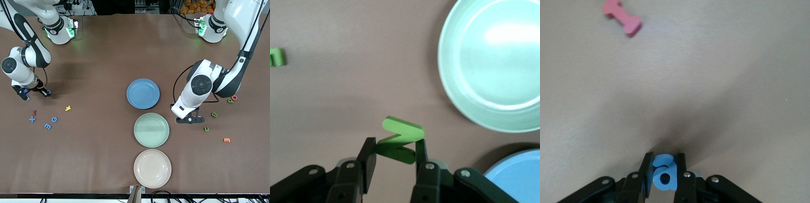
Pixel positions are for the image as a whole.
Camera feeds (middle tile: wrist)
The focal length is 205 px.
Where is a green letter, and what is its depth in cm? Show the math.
Position in the image: (399, 139)
Endpoints: (393, 158), (406, 121)
Span in the image = sqrt((406 - 393)^2 + (158 - 121)^2) = 39 px
Actual span ≈ 3.0 cm
Depth = focal length * actual span / span in the image = 205 * 3.0 / 39 = 15.8 cm
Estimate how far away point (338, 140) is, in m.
0.30
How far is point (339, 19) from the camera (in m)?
0.27
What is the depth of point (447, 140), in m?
0.29
